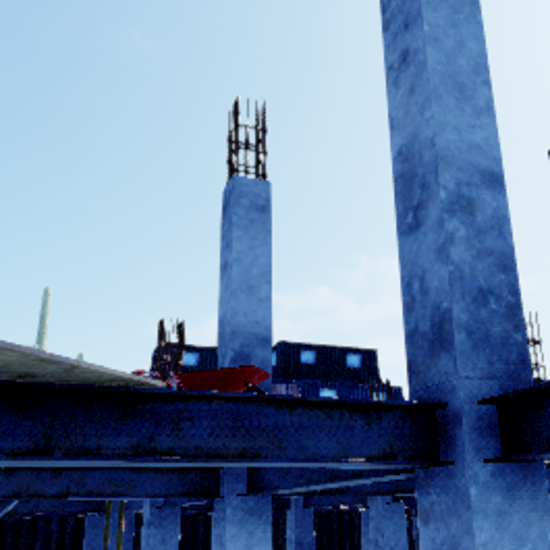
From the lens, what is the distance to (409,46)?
17.3 feet

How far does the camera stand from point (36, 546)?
24.9 m

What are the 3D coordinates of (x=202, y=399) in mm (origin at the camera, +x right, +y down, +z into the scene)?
(-395, 704, 3815)

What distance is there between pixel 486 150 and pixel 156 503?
33.6 feet

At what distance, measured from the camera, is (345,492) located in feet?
30.2

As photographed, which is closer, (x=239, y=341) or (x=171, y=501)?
(x=239, y=341)

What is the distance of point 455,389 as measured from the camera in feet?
13.7

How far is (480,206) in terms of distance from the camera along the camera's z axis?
15.4 ft

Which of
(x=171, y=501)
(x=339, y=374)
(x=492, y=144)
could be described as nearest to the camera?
(x=492, y=144)

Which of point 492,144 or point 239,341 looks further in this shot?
point 239,341

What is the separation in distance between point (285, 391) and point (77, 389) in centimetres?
2992

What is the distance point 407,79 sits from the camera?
5.23m

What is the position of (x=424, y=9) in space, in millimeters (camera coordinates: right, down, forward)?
(1201, -2106, 5170)

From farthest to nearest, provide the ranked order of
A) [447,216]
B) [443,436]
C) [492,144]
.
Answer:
[492,144] → [447,216] → [443,436]

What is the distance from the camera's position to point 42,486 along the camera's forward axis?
7958mm

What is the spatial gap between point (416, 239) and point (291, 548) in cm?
1593

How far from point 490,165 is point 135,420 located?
311 cm

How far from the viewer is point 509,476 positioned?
404 centimetres

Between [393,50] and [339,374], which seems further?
[339,374]

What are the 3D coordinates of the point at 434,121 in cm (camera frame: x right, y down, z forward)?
(119, -113, 481)

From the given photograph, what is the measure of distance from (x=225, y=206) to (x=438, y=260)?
237 inches

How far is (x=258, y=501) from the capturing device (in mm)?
8479

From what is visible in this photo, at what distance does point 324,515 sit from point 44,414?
90.2 feet
